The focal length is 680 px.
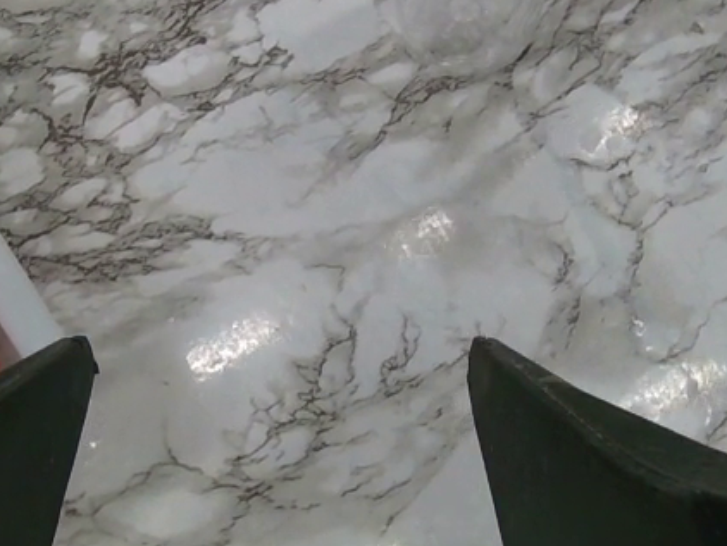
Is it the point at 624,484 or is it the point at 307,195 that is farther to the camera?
the point at 307,195

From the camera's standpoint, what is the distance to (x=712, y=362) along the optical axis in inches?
12.24

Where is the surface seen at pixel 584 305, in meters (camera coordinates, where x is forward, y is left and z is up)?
(0.309, -0.098, -0.015)

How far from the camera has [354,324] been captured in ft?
0.978

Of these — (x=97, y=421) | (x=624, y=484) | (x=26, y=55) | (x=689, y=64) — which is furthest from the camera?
(x=689, y=64)

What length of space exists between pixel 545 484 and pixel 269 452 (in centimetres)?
19.8

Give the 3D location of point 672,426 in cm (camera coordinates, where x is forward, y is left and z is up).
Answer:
(30.5, -13.4, -6.7)

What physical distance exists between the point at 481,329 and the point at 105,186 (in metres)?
0.180

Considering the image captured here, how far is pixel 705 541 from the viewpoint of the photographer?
0.213 ft

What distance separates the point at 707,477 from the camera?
0.077m

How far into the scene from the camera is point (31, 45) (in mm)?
303

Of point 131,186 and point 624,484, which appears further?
point 131,186

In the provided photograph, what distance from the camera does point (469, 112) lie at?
31.8cm

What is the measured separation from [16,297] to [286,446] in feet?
0.458

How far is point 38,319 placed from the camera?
0.607ft

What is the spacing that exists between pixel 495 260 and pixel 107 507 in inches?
7.84

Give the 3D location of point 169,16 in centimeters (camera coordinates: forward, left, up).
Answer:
(31.2, 9.2, 12.2)

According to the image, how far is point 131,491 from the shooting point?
0.278m

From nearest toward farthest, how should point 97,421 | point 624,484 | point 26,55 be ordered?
point 624,484 < point 97,421 < point 26,55

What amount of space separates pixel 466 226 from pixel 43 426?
22.2 centimetres

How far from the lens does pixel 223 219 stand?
299mm

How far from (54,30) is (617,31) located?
26.8 centimetres

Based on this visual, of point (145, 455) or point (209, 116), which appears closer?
point (145, 455)
